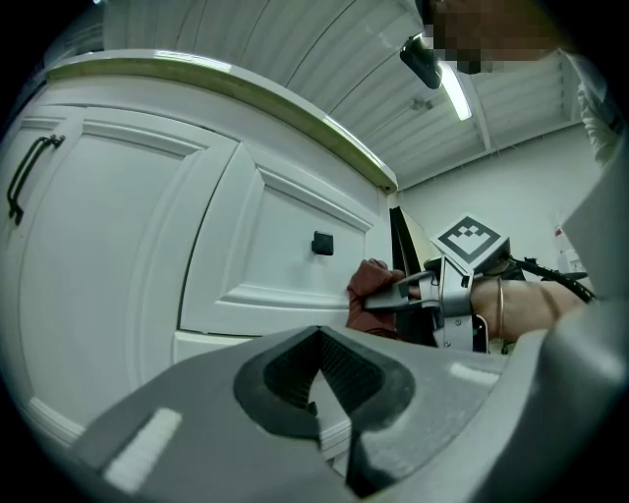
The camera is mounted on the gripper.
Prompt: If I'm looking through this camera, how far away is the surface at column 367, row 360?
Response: 6.1 centimeters

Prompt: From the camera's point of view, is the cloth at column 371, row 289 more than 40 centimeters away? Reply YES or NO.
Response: NO

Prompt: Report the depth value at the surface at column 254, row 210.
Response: 15.9 centimeters

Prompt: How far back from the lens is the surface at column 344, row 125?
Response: 182.9 centimeters

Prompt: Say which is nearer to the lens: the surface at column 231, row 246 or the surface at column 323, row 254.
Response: The surface at column 231, row 246

